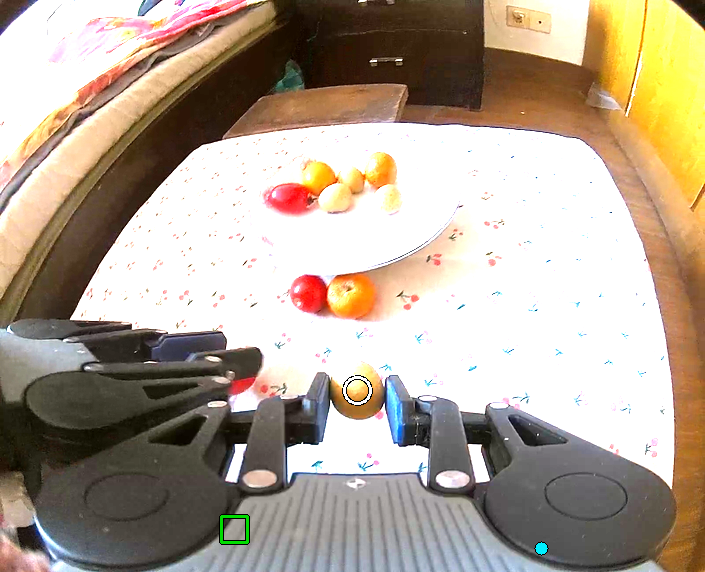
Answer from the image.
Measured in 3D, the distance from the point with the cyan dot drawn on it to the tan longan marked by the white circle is 10.4 centimetres.
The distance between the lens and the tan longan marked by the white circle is 13.4 centimetres.
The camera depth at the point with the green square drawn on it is 4.2 centimetres.
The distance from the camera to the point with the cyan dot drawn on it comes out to 3.5 centimetres.
